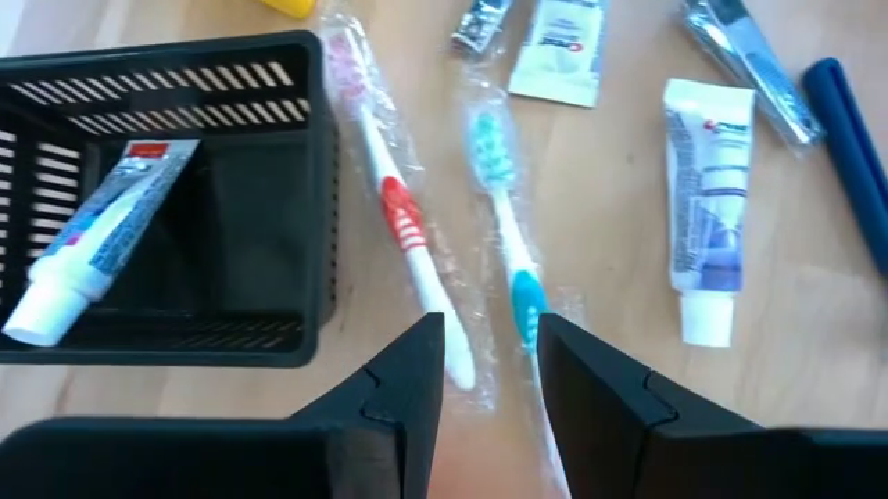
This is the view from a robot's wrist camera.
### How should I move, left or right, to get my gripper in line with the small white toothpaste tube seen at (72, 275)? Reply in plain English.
It's left for the small white toothpaste tube seen at (72, 275).

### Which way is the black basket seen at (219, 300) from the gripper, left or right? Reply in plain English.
Left.

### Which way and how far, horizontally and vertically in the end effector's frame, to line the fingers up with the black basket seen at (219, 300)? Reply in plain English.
To center the black basket seen at (219, 300) on the tool axis, the gripper moves 4.5 inches left and 1.3 inches down.

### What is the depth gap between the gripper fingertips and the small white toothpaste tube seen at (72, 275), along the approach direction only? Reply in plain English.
2.0 inches in the pointing direction.

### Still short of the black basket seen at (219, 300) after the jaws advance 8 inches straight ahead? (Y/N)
N

